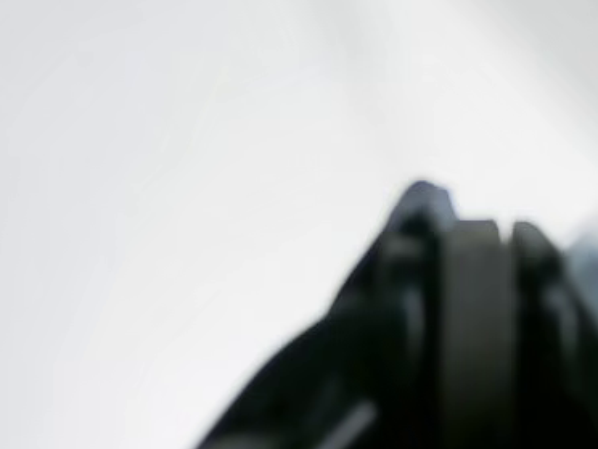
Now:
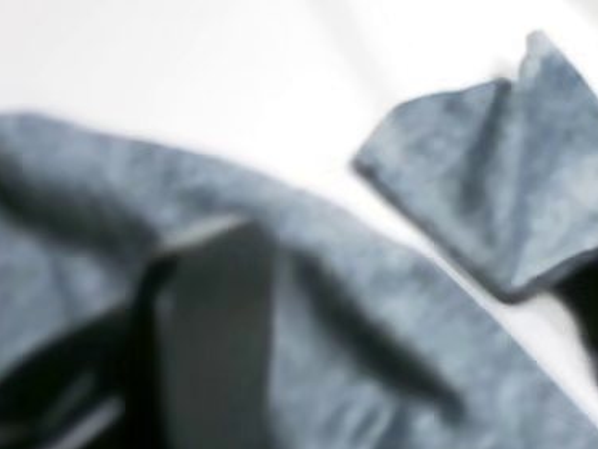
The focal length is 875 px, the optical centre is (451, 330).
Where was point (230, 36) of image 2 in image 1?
[279, 181]
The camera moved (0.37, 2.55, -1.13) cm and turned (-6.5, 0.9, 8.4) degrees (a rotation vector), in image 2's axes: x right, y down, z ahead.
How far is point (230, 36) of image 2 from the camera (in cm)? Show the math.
Same point in image 1: (279, 181)
Lens distortion: small
Corrected for the turn = (279, 181) rotated by (6.5, -0.9, -8.4) degrees = (232, 105)
Shift in y = 105 − 36 = 69 px
Pixels from centre = 105 − 330 = -225 px
Depth = (focal length × move down − pixels from centre × move ahead) / shift = (875 × 2.55 − (-225) × (-1.13)) / 69 = (2231.25 − 254.25) / 69 = 1977 / 69 = 28.7 cm
